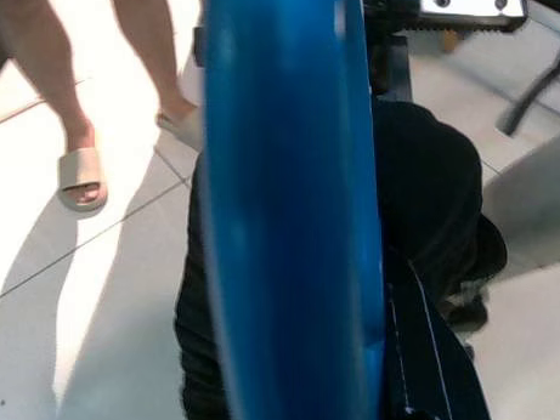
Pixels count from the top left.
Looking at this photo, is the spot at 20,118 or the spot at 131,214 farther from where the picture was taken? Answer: The spot at 20,118
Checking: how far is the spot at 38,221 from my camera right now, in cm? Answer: 107.1 cm
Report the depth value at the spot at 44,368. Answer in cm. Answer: 90.7 cm
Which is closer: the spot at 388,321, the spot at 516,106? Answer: The spot at 388,321
